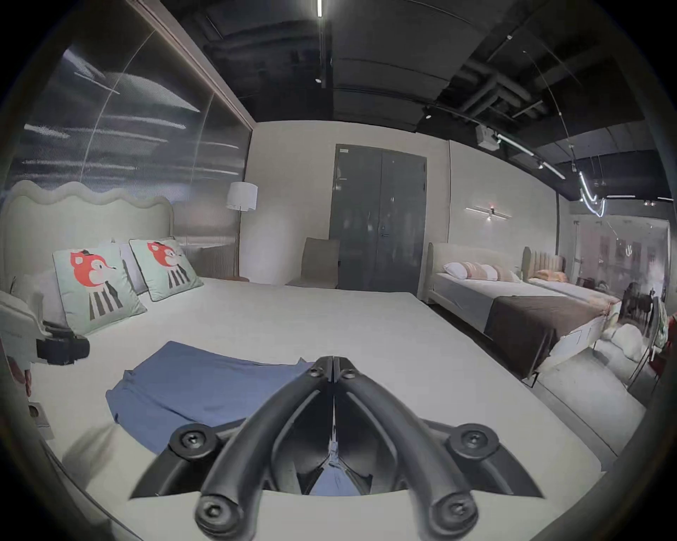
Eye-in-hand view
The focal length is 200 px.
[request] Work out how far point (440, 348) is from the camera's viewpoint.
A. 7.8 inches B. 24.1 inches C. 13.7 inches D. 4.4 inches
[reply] B
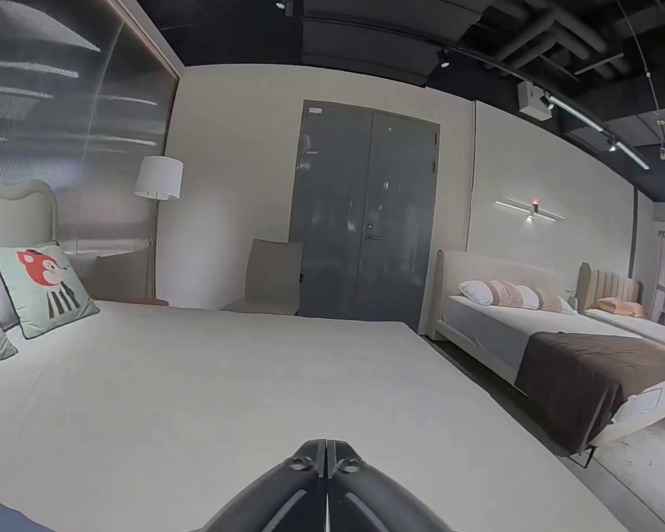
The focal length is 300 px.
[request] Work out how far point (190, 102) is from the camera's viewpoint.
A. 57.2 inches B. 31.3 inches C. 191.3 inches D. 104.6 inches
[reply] D
